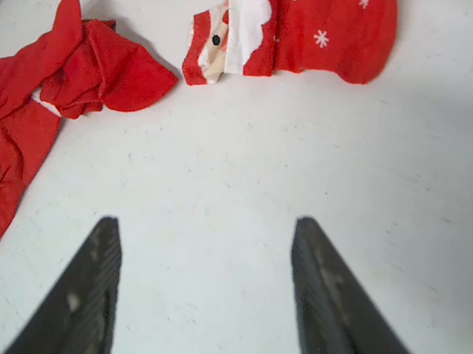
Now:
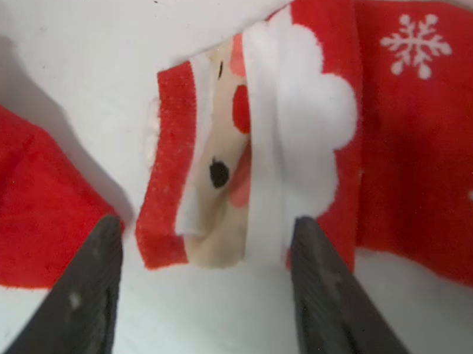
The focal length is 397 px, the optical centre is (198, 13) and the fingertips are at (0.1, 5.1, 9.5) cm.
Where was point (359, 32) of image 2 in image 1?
out of view
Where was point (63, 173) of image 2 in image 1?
[151, 60]
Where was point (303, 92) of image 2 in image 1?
[249, 4]
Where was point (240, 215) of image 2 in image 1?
[223, 54]
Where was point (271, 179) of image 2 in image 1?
[235, 39]
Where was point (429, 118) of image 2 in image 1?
[303, 13]
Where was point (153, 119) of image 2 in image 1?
[190, 30]
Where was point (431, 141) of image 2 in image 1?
[303, 22]
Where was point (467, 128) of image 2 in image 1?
[317, 15]
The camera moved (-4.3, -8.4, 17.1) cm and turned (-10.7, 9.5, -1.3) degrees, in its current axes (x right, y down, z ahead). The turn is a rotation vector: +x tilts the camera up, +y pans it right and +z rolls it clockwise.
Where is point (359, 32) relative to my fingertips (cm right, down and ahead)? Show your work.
In image 1: out of view, so can't triangulate
Estimated depth ≈ 14.8 cm
Right of the camera = (x − centre x) × depth ÷ focal length = (359 − 198) × 14.8 ÷ 397 = 6.0 cm
Down from the camera = (y − centre y) × depth ÷ focal length = (32 − 13) × 14.8 ÷ 397 = 0.7 cm
From the fingertips = (right, down, depth) − fingertips = (6.0, 0.7, 14.8) − (0.1, 5.1, 9.5) = (5.9, -4.4, 5.3) cm
Between the fingers? no
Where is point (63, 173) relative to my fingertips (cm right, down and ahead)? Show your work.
In image 1: (151, 60)
Lens distortion: small
With the camera's turn undone = (151, 60) rotated by (10.7, -9.5, 1.3) degrees = (82, -16)
Disparity in y = -16 − 173 = -189 px
Pixels from centre = -16 − 13 = -29 px
Depth = (focal length × move down − pixels from centre × move ahead) ÷ disparity = (397 × (-8.4) − (-29) × 17.1) ÷ (-189) = (-3334.8 − (-495.9)) ÷ (-189) = -2838.9 ÷ (-189) = 15.0 cm
Right of the camera ≈ -5.1 cm
Down from the camera ≈ 5.6 cm
From the fingertips = (right, down, depth) − fingertips = (-5.1, 5.6, 15.0) − (0.1, 5.1, 9.5) = (-5.2, 0.5, 5.5) cm
Between the fingers? no
